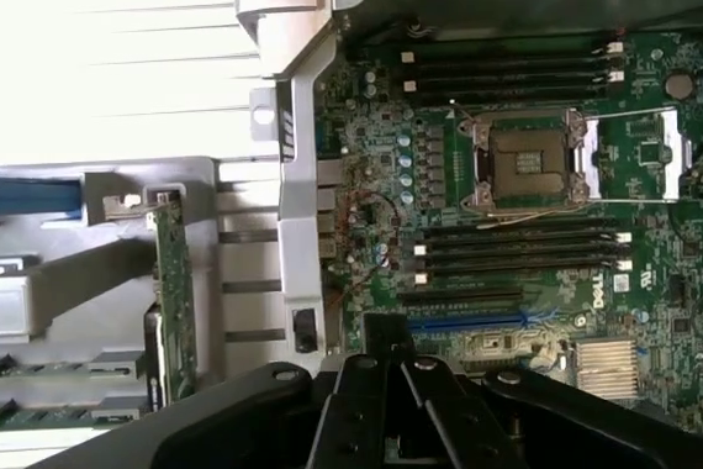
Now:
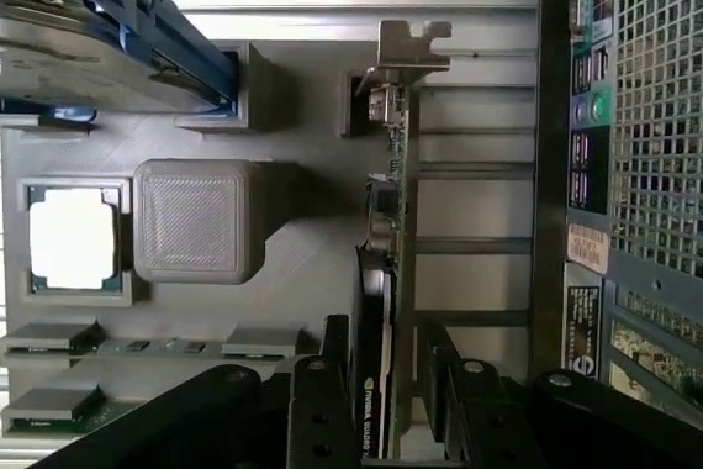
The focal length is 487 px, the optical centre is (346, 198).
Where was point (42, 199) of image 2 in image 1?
out of view
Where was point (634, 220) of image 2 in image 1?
hidden
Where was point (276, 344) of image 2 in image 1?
[124, 361]
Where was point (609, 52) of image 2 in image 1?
hidden
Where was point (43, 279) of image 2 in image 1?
out of view
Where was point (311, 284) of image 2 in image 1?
hidden
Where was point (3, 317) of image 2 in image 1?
out of view
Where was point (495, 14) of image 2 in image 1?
hidden
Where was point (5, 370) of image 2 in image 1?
out of view
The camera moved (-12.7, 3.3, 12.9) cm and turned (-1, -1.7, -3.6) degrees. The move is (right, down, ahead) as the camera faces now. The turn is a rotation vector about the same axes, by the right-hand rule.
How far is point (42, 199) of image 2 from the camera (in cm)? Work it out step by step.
Same point in image 1: out of view, so can't triangulate
Depth: about 24.5 cm
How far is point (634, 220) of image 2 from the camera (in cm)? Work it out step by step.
Same point in image 1: hidden, so can't triangulate
Depth: about 18.0 cm
